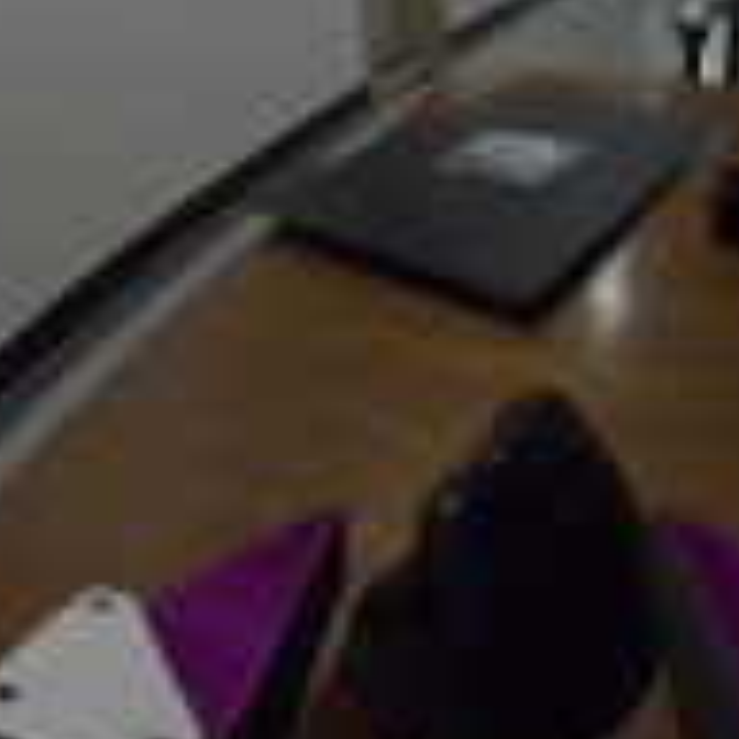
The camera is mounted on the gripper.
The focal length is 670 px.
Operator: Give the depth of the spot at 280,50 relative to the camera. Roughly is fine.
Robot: 230 centimeters
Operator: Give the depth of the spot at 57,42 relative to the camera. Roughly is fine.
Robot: 148 centimeters
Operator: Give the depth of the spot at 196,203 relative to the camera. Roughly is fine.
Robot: 213 centimeters
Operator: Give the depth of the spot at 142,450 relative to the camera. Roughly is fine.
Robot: 29 centimeters
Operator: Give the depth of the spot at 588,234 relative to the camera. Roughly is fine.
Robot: 35 centimeters
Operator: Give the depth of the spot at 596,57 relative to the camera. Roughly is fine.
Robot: 314 centimeters
